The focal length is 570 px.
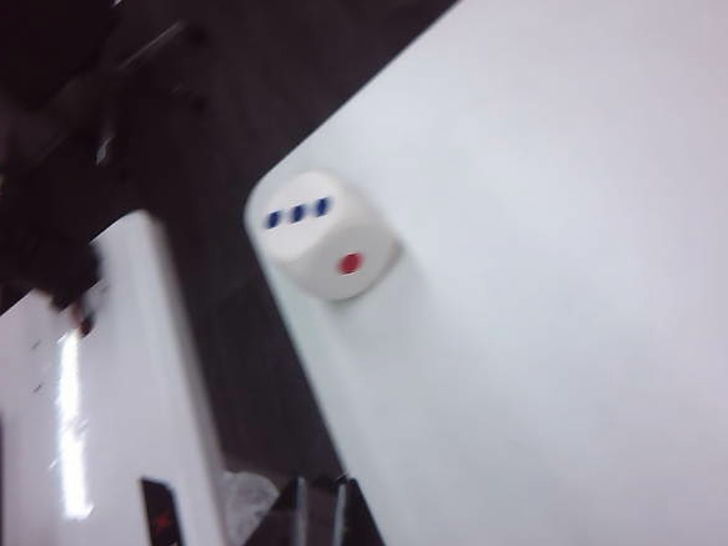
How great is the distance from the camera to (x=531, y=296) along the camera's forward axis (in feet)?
1.34

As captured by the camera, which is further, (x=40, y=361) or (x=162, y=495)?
(x=40, y=361)

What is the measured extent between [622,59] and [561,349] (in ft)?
0.81

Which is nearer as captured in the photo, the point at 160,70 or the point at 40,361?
the point at 40,361

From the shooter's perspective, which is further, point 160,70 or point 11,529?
point 160,70

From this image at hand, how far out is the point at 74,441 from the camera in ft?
1.71

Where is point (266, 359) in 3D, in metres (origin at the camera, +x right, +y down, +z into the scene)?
(-0.227, 0.201, 1.333)

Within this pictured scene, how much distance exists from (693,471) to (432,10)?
1432mm

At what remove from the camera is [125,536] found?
17.49 inches

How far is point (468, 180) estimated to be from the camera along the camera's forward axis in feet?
1.58

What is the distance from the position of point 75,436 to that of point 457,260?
377mm

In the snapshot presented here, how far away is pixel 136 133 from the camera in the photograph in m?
2.06

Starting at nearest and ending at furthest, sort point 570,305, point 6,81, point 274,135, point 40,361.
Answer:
point 570,305 → point 40,361 → point 6,81 → point 274,135

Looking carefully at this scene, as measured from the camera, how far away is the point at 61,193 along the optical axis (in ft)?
7.16

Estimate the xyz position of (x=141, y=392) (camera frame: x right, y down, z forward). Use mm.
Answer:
(-191, 103, 495)

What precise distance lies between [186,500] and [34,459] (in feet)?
0.69

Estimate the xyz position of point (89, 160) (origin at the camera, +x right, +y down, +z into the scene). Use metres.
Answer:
(-1.030, -0.422, 2.157)

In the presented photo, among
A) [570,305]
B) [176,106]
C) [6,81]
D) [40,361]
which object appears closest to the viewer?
[570,305]

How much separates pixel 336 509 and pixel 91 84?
230.1 centimetres

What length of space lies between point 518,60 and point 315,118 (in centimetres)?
113.4

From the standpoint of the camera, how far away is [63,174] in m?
2.24

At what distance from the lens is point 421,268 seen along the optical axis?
471mm

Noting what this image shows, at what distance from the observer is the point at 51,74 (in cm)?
141.9
